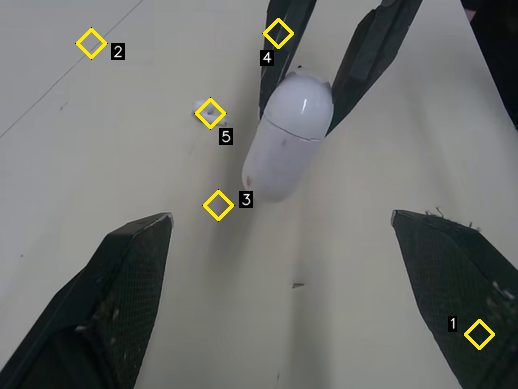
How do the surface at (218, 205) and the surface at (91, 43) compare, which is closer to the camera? the surface at (218, 205)
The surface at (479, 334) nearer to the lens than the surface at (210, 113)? yes
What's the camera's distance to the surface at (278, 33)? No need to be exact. 11 centimetres
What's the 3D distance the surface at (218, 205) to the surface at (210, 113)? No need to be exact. 9 centimetres
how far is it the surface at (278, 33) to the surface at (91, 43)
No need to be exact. 29 centimetres
